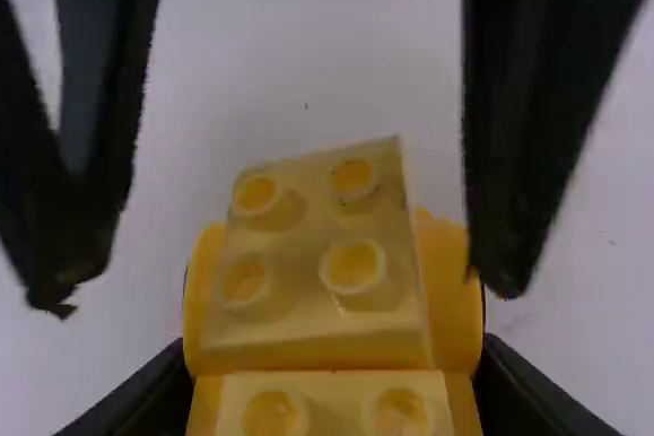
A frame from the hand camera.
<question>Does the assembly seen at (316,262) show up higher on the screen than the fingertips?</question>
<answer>Yes</answer>
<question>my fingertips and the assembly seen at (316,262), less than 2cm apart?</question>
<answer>No</answer>
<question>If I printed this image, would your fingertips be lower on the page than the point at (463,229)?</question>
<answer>Yes</answer>
